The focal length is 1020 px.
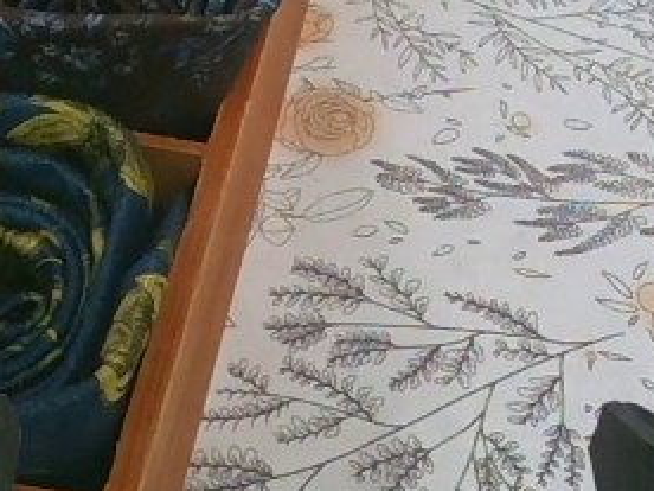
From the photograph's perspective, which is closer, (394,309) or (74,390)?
(74,390)

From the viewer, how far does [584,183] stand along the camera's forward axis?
28.8cm

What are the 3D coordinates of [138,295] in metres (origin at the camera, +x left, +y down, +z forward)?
(0.033, 0.009, 0.177)

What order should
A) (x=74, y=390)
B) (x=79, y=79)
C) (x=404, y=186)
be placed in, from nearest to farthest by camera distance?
(x=74, y=390) → (x=79, y=79) → (x=404, y=186)

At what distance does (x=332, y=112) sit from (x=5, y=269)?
0.115 meters

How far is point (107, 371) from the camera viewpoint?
0.558 ft

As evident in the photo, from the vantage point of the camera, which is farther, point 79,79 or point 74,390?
point 79,79

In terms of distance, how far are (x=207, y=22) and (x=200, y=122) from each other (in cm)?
2.7

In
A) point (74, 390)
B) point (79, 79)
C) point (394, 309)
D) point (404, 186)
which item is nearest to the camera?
point (74, 390)

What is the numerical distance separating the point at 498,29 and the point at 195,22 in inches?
5.49

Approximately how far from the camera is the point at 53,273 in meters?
0.219

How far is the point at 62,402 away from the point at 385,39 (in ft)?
0.603

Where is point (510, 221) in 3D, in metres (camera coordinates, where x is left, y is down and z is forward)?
(-0.050, -0.006, 0.280)

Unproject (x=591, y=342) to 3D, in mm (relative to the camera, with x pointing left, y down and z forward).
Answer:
(-67, 25, 259)

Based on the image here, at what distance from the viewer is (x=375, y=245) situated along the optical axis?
0.272 m

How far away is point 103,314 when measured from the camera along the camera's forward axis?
19.5 cm

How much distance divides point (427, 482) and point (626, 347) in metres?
0.065

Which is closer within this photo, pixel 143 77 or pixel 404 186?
pixel 143 77

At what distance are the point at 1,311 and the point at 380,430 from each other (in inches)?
3.59

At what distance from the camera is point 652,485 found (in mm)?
125

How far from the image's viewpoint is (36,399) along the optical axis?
0.562ft

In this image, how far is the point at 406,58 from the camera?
0.314 metres

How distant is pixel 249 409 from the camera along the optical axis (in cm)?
24.3
